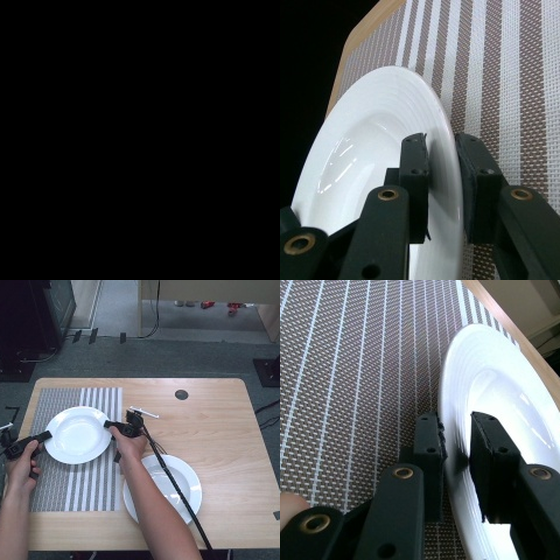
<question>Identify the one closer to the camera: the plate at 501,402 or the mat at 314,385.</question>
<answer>the mat</answer>
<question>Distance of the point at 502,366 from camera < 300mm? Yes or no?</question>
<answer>yes</answer>
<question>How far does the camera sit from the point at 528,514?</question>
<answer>62mm</answer>
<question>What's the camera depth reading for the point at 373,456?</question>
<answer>115mm</answer>
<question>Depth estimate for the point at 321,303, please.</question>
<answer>125mm</answer>
